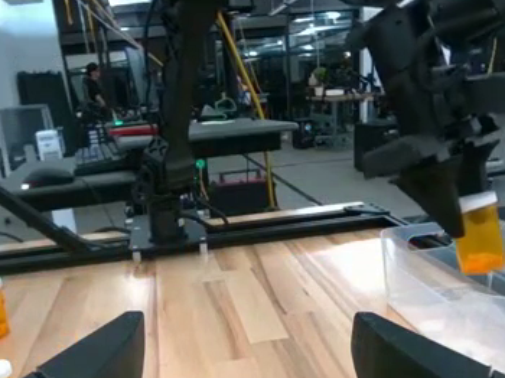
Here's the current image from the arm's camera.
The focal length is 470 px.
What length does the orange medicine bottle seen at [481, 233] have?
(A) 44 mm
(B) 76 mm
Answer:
(B) 76 mm
